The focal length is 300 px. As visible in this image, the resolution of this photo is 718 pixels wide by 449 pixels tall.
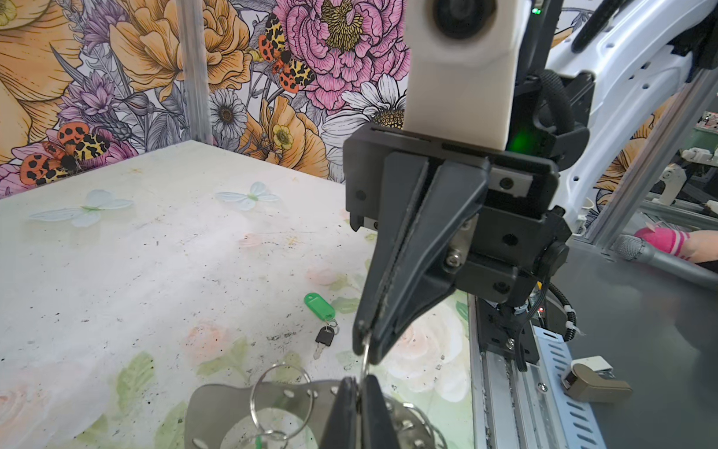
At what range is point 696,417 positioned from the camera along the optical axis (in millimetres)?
333

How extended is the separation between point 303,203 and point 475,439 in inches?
17.92

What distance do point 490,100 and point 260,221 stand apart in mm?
462

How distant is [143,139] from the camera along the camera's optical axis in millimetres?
714

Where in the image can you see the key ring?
(254, 404)

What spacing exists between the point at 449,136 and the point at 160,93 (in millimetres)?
818

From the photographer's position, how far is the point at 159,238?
444 mm

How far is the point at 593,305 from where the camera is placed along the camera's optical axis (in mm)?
473

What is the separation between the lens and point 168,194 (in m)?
0.547

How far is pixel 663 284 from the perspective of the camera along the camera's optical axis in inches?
21.96

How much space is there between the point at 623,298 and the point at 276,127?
2.686ft

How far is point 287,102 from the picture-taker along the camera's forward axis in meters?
0.755

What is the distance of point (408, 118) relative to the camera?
15.1cm

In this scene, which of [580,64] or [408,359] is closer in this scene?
[580,64]

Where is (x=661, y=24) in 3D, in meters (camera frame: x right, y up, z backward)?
(0.273, 0.169, -0.265)

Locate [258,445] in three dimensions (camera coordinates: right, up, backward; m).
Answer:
(-0.083, -0.172, -0.245)

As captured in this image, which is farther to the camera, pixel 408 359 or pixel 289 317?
pixel 289 317
